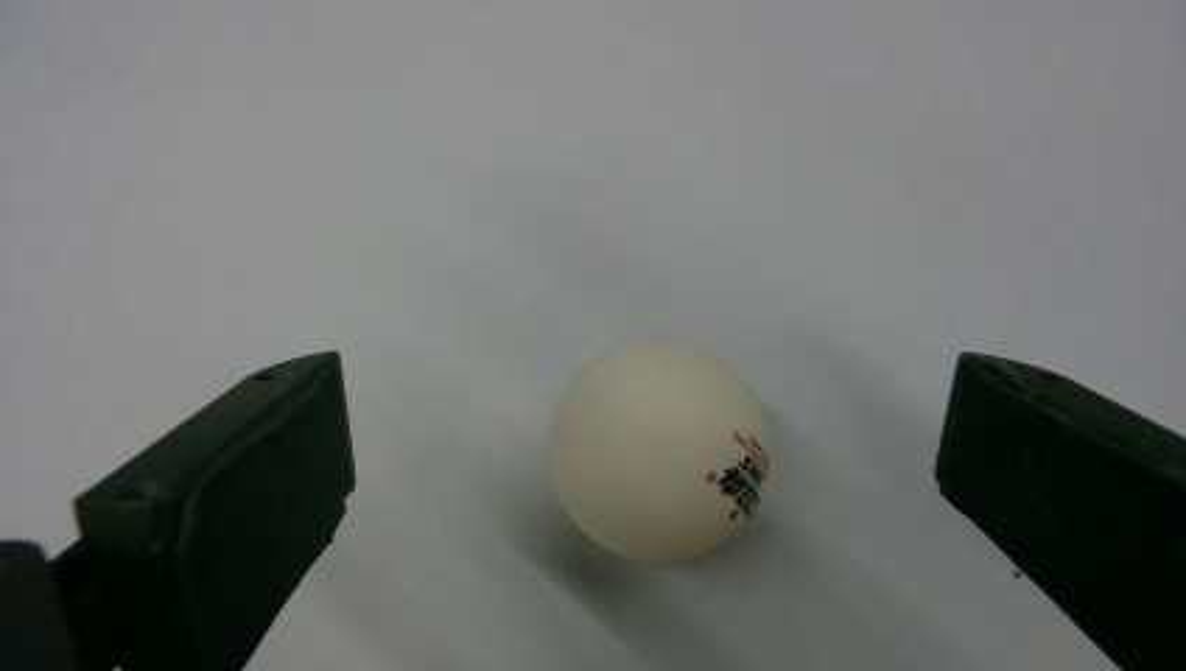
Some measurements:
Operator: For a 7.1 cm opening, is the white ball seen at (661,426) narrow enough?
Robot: Yes
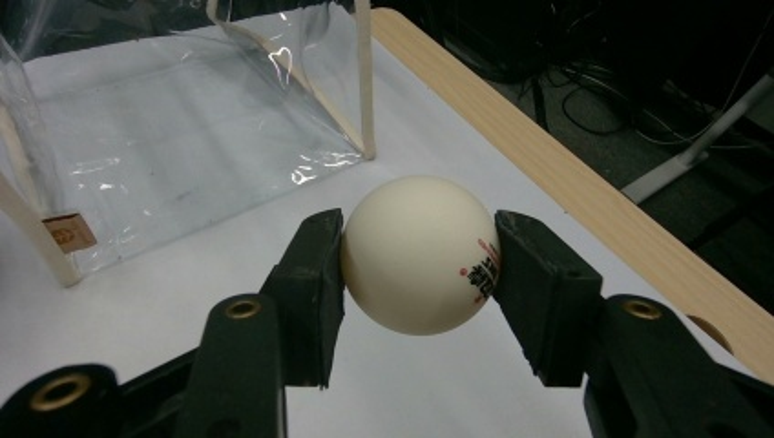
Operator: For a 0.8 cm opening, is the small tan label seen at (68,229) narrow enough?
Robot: No
